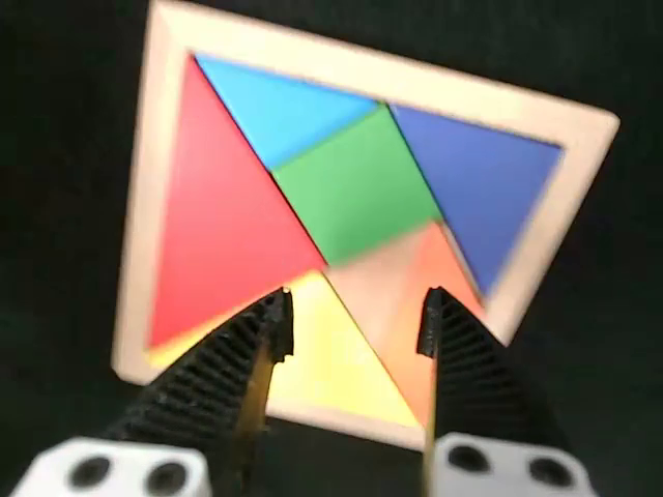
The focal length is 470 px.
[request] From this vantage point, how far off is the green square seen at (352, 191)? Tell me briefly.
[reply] Approximately 5.5 inches.
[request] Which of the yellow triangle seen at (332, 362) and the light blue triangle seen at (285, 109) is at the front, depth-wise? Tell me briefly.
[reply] Going with the light blue triangle.
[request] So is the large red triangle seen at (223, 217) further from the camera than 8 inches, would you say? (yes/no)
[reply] no
